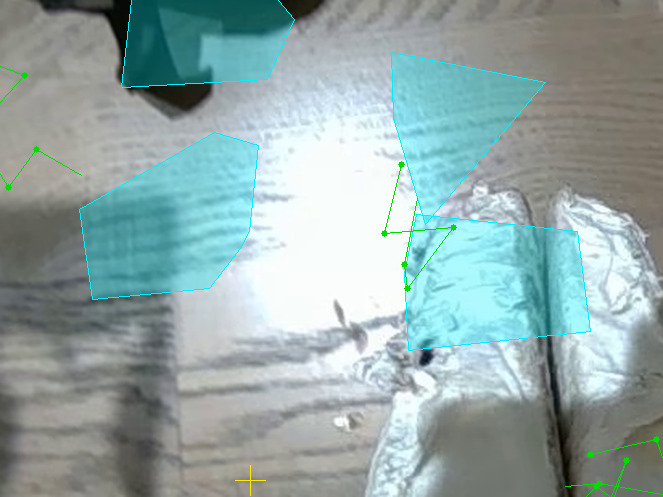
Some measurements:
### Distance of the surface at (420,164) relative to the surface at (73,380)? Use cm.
Roughly 24 centimetres.

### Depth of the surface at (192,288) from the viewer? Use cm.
Roughly 63 centimetres.

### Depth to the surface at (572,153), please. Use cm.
Roughly 60 centimetres.

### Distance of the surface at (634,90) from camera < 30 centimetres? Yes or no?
No.

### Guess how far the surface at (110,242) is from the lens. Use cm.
Roughly 64 centimetres.

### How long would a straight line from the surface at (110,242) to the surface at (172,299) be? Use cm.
Roughly 5 centimetres.

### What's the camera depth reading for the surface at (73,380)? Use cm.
Roughly 63 centimetres.

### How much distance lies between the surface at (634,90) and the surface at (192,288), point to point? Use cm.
Roughly 29 centimetres.

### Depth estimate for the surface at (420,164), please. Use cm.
Roughly 61 centimetres.

